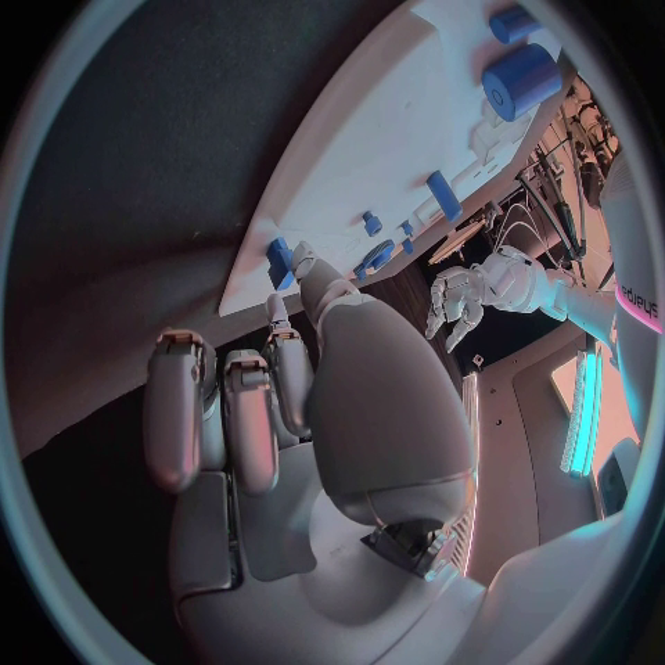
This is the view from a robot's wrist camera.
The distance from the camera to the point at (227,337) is 25 centimetres.
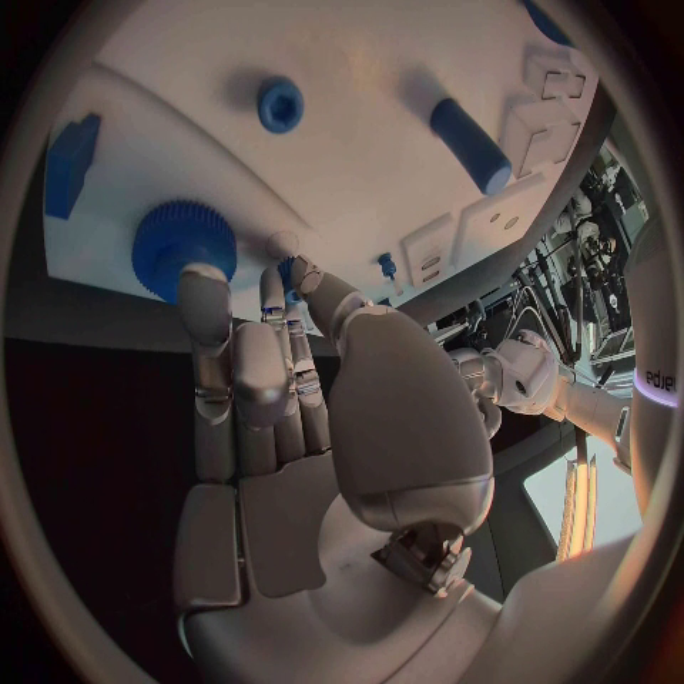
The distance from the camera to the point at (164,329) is 15 centimetres.
